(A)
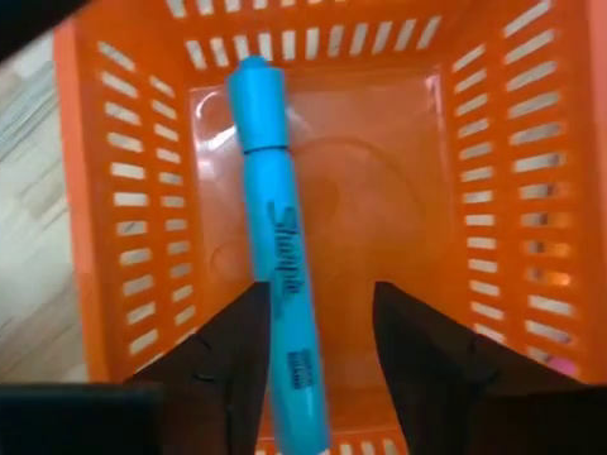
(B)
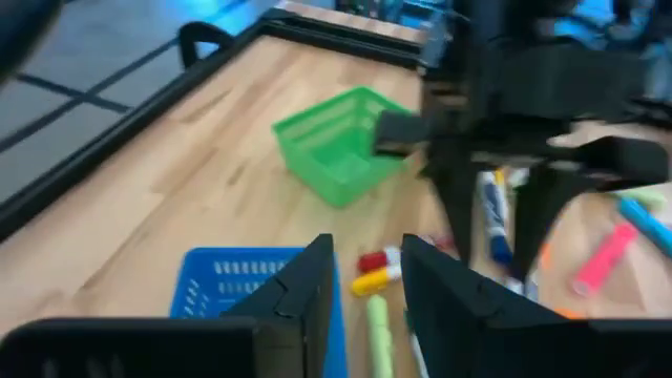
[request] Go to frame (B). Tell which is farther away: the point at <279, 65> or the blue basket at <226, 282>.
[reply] point at <279, 65>
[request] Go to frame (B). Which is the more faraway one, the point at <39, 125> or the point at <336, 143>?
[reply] point at <39, 125>
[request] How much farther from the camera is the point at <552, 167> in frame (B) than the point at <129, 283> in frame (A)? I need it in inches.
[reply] 4.6
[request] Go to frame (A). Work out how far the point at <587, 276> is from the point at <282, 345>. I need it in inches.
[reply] 3.2
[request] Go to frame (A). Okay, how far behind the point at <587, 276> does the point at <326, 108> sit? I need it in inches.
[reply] 1.9
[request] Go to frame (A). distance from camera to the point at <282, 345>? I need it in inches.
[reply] 4.9
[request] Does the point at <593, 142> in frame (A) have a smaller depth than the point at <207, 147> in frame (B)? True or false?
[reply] True.
